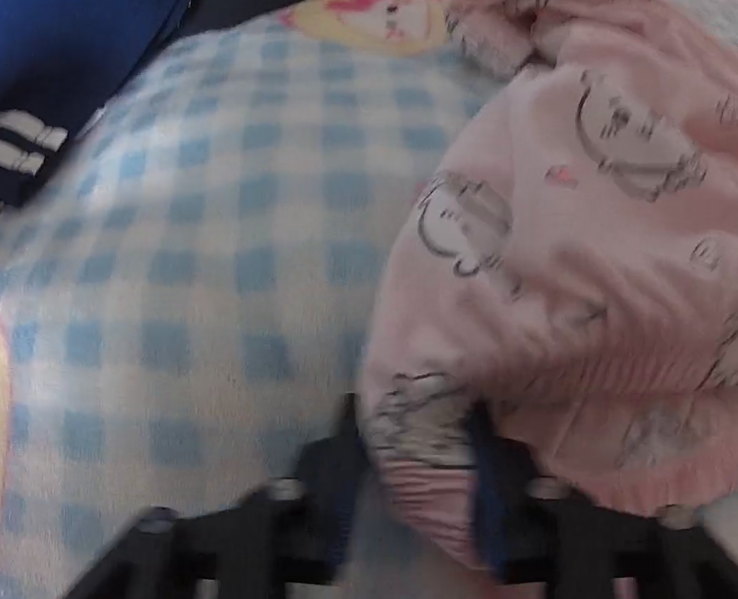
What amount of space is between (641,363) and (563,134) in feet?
0.226

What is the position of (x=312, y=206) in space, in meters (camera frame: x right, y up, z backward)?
(-0.022, 0.035, -0.163)

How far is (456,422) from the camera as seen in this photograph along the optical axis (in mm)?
99

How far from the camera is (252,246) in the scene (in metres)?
0.155

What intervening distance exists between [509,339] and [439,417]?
0.96 inches

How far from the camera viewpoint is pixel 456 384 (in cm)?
9.7

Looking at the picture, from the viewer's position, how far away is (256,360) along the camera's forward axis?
0.135m

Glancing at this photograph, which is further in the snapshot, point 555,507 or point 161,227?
point 161,227

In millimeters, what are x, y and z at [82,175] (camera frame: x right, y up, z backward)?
(-154, 65, -189)

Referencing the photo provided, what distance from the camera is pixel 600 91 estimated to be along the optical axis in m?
0.112

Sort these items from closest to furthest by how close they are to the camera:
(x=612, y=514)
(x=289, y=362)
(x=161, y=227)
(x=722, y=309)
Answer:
(x=612, y=514), (x=722, y=309), (x=289, y=362), (x=161, y=227)

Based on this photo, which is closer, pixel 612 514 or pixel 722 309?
pixel 612 514

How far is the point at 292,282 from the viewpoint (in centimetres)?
14.7

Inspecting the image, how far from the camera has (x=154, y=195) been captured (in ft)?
0.566

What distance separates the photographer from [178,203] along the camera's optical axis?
0.554 ft

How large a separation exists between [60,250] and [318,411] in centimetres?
14.0

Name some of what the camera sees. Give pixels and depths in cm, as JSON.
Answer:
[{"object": "fleecy blue-and-white checked blanket", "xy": [197, 251], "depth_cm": 15.5}]

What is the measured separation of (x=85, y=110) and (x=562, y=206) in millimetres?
259
